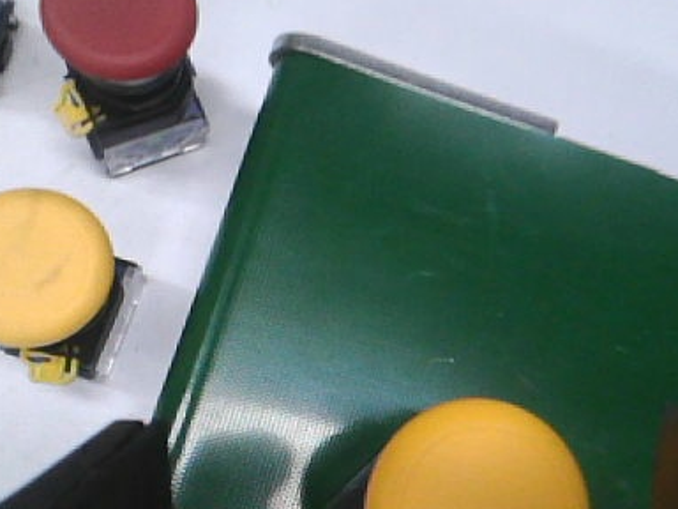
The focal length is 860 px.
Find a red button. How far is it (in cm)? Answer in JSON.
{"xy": [119, 2], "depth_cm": 22.1}
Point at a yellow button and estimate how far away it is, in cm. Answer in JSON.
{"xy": [475, 501], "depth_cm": 15.2}
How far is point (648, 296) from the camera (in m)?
0.238
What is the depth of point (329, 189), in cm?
22.7
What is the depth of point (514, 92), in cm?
32.2
